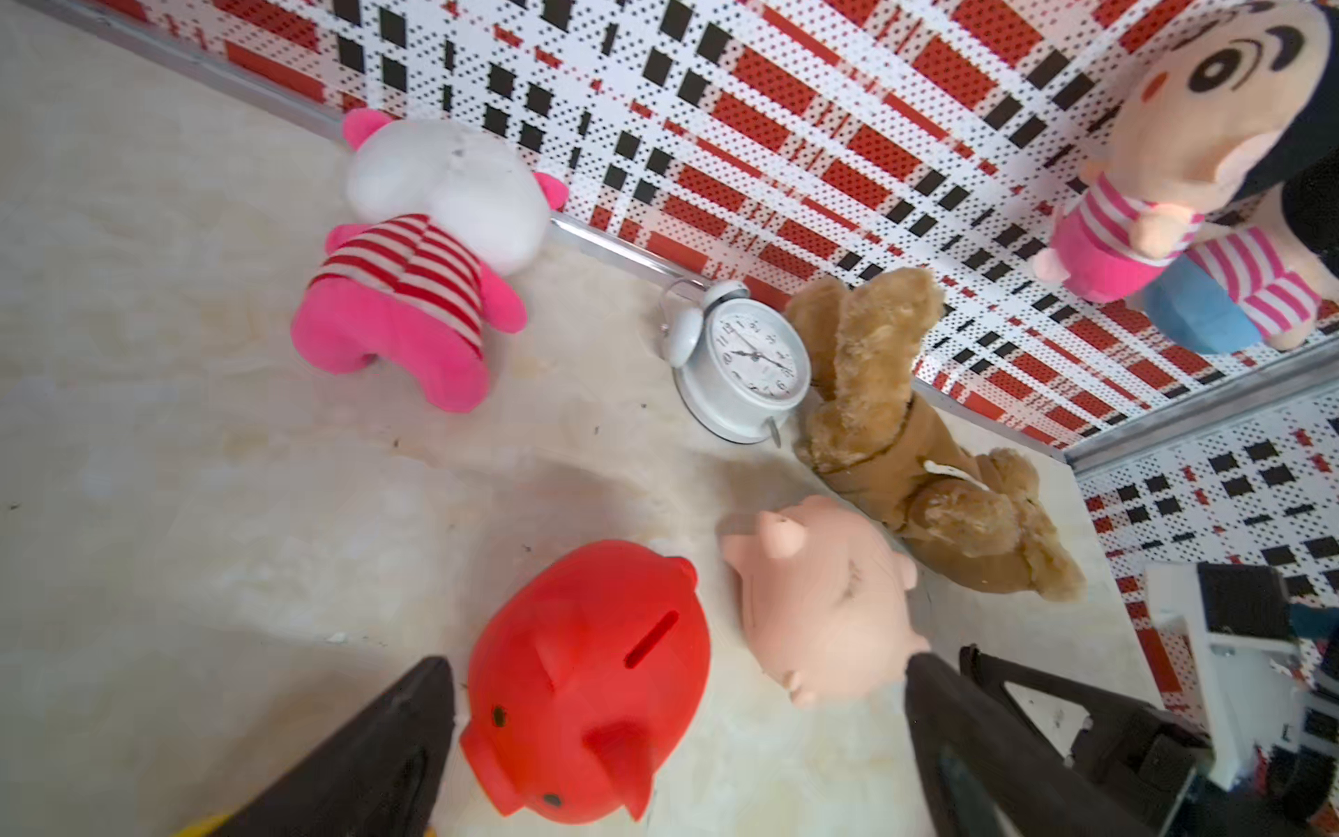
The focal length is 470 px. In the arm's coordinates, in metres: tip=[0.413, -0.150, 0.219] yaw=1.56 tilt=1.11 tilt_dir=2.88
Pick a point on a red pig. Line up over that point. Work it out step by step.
Red pig: at (593, 655)
Where the gripper would land: (543, 711)
Offset right in the image: about 0.016 m
Offset up in the image: about 0.018 m
Image right, in the arm's axes = (cos(yaw), sin(yaw)) = (cos(1.56), sin(1.56)) = (0.011, 1.000)
Image up, in the arm's axes = (-sin(yaw), cos(yaw)) = (-1.000, 0.011)
Move = offset right * image right + offset up * image up = 0.016 * (0.011, 1.000) + 0.018 * (-1.000, 0.011) = (-0.018, 0.016) m
Goal = tip + move = (0.413, -0.150) + (-0.018, 0.016) = (0.395, -0.134) m
Distance to move = sqrt((-0.018)^2 + 0.016^2) = 0.024 m
Lined up already (within 0.02 m)? 0.024 >= 0.02, so no
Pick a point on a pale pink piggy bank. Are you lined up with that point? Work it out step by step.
Pale pink piggy bank: at (834, 640)
Where the gripper would land: (543, 711)
Offset right in the image: about 0.162 m
Offset up in the image: about 0.037 m
Image right, in the arm's axes = (cos(yaw), sin(yaw)) = (cos(1.56), sin(1.56)) = (0.011, 1.000)
Image up, in the arm's axes = (-sin(yaw), cos(yaw)) = (-1.000, 0.011)
Move = offset right * image right + offset up * image up = 0.162 * (0.011, 1.000) + 0.037 * (-1.000, 0.011) = (-0.035, 0.162) m
Goal = tip + move = (0.413, -0.150) + (-0.035, 0.162) = (0.378, 0.012) m
Distance to move = sqrt((-0.035)^2 + 0.162^2) = 0.166 m
Lined up (within 0.02 m)? 0.166 >= 0.02, so no
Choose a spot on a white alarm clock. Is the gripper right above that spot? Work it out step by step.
White alarm clock: at (736, 356)
Where the gripper would land: (543, 711)
Offset right in the image: about 0.135 m
Offset up in the image: about 0.247 m
Image right, in the arm's axes = (cos(yaw), sin(yaw)) = (cos(1.56), sin(1.56)) = (0.011, 1.000)
Image up, in the arm's axes = (-sin(yaw), cos(yaw)) = (-1.000, 0.011)
Move = offset right * image right + offset up * image up = 0.135 * (0.011, 1.000) + 0.247 * (-1.000, 0.011) = (-0.246, 0.138) m
Goal = tip + move = (0.413, -0.150) + (-0.246, 0.138) = (0.167, -0.012) m
Distance to move = sqrt((-0.246)^2 + 0.138^2) = 0.282 m
Lined up (within 0.02 m)? 0.282 >= 0.02, so no
